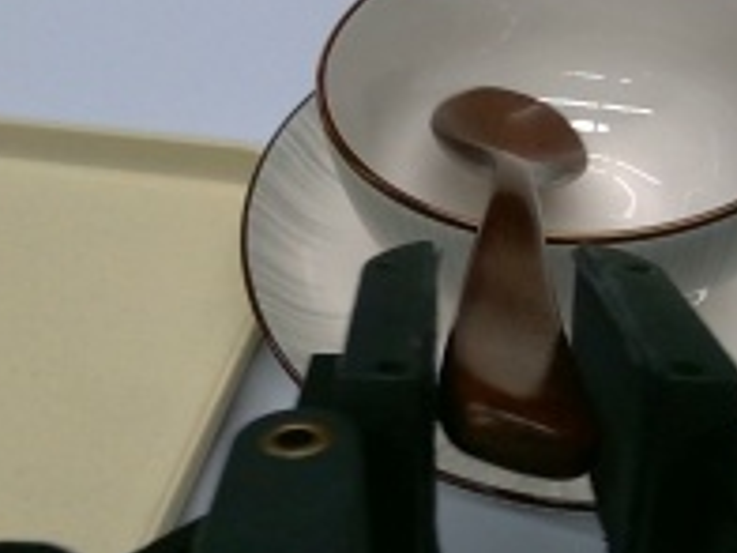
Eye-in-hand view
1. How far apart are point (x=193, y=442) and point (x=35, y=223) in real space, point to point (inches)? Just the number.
4.4
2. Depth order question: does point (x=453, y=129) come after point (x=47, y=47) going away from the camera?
no
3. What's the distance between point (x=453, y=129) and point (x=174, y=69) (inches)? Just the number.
6.7
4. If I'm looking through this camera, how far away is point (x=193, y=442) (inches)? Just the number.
8.0
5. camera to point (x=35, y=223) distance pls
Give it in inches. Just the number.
10.9
